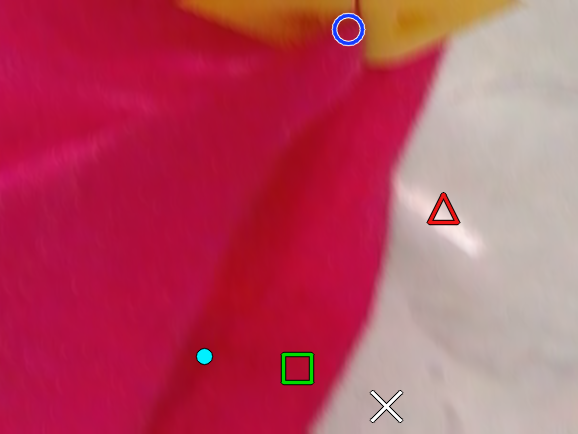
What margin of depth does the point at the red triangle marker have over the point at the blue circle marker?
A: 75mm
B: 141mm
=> A
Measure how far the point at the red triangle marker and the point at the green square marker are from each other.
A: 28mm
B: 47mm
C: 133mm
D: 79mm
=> B
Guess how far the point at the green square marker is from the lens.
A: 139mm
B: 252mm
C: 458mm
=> A
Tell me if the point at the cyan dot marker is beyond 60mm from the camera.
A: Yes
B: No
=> A
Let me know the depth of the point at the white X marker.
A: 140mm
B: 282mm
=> A
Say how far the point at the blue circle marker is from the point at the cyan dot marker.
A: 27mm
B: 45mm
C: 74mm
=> C
